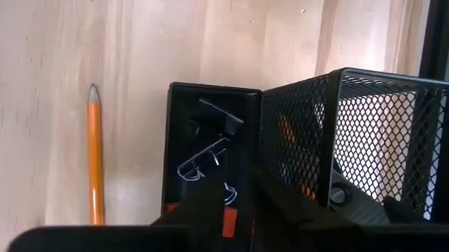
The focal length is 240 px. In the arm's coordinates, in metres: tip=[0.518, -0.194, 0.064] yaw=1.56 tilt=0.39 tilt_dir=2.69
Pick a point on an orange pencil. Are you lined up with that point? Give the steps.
Orange pencil: pixel (95, 128)
Where the gripper would land: (218, 158)
Error right in the image ≈ -0.079 m
Error up in the image ≈ 0.020 m
Image right, in the arm's axes = (cos(yaw), sin(yaw)) = (cos(1.56), sin(1.56)) = (0.011, 1.000)
Image up, in the arm's axes = (-sin(yaw), cos(yaw)) = (-1.000, 0.011)
Move = error right × image right + error up × image up = -0.079 × (0.011, 1.000) + 0.020 × (-1.000, 0.011) = (-0.021, -0.079) m
New position = tip + move = (0.518, -0.194) + (-0.021, -0.079) = (0.497, -0.273) m
Distance to move = √((-0.021)² + (-0.079)²) = 0.082 m
Lined up (within 0.02 m)? 0.082 ≥ 0.02, so no
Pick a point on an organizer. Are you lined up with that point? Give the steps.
Organizer: pixel (328, 134)
Where the gripper would land: (218, 158)
Error right in the image ≈ 0.023 m
Error up in the image ≈ 0.018 m
Image right, in the arm's axes = (cos(yaw), sin(yaw)) = (cos(1.56), sin(1.56)) = (0.011, 1.000)
Image up, in the arm's axes = (-sin(yaw), cos(yaw)) = (-1.000, 0.011)
Move = error right × image right + error up × image up = 0.023 × (0.011, 1.000) + 0.018 × (-1.000, 0.011) = (-0.018, 0.023) m
New position = tip + move = (0.518, -0.194) + (-0.018, 0.023) = (0.500, -0.171) m
Distance to move = √((-0.018)² + 0.023²) = 0.029 m
Lined up (within 0.02 m)? 0.029 ≥ 0.02, so no
